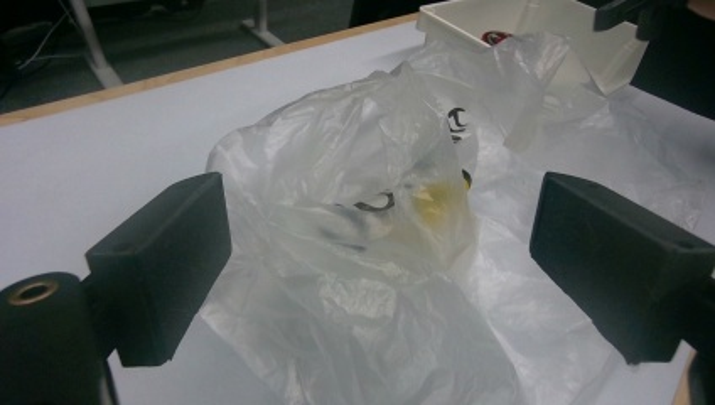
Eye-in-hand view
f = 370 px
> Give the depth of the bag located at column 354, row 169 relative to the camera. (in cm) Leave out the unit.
20.7
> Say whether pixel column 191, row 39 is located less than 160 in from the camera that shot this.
Yep
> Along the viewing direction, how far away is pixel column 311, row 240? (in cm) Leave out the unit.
15.4
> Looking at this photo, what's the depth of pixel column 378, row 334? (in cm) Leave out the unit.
12.2
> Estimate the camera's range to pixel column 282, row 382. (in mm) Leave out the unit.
212
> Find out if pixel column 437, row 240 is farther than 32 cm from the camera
Nope
